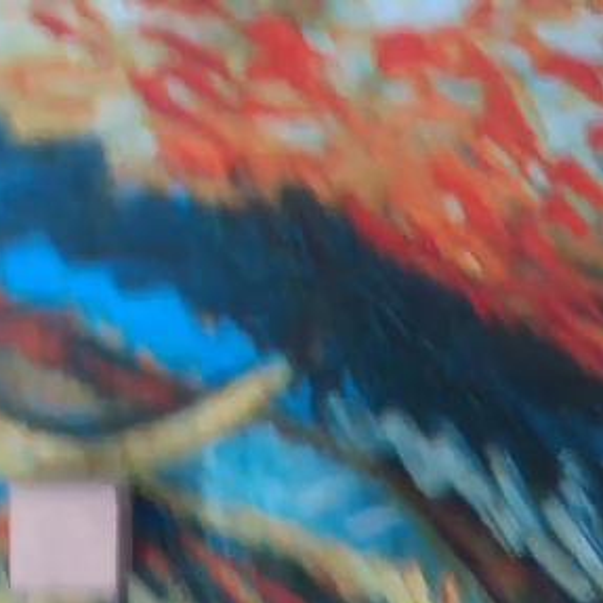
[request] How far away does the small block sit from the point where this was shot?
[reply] 259 mm
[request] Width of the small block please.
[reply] 33 mm
